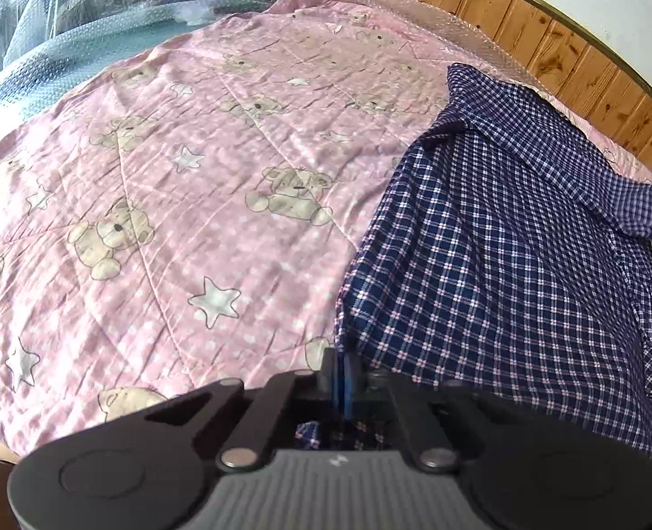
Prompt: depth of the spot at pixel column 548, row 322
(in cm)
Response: 18.5

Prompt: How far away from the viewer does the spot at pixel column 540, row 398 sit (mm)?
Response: 141

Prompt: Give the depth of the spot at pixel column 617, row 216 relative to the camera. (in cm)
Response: 30.3

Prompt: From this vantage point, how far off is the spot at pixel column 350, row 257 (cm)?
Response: 19.5

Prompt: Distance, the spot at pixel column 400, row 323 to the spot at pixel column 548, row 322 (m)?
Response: 0.109

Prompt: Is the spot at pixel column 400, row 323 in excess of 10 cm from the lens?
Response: Yes.

